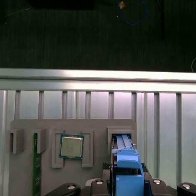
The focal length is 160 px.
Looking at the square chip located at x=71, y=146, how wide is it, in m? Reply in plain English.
Edge to edge, the square chip located at x=71, y=146 spans 0.036 metres.
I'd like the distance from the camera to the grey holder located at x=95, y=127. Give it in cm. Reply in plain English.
Relative to the camera, the grey holder located at x=95, y=127 sits at a depth of 26.9 centimetres.
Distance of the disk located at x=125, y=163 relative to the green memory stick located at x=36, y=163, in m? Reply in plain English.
The real-world distance between the green memory stick located at x=36, y=163 and the disk located at x=125, y=163 is approximately 0.183 metres.
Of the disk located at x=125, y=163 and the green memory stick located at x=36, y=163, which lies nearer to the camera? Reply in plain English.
In the comparison between the disk located at x=125, y=163 and the green memory stick located at x=36, y=163, the closer to the camera is the disk.
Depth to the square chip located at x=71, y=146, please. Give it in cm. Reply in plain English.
The depth of the square chip located at x=71, y=146 is 25.3 centimetres.
